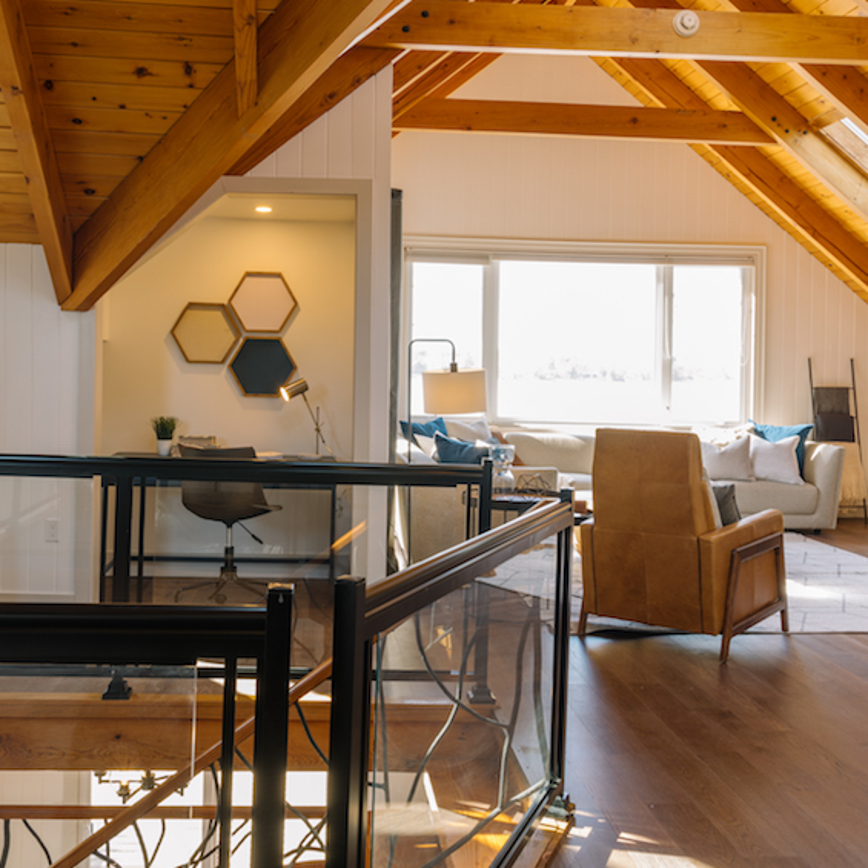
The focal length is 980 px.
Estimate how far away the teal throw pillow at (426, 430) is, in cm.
730.1
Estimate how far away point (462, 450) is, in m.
5.455
